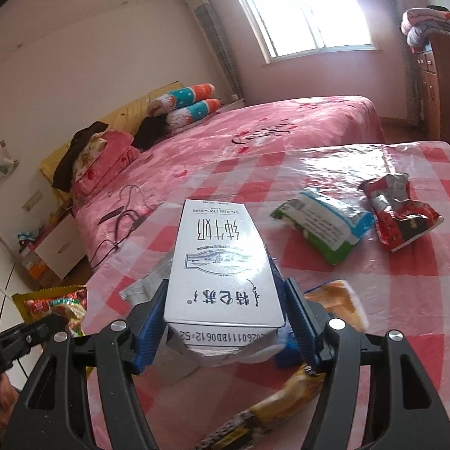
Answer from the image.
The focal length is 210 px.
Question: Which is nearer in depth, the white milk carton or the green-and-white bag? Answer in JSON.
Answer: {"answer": "white milk carton"}

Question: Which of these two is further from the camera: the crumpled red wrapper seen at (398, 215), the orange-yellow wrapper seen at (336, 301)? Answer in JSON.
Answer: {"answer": "crumpled red wrapper"}

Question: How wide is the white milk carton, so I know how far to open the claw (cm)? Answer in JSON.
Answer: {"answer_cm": 5.2}

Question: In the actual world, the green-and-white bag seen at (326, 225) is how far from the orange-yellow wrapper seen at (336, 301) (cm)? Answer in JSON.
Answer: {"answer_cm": 7.9}

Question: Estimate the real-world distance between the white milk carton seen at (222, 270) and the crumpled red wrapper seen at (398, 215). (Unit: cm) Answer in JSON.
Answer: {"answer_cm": 19.0}

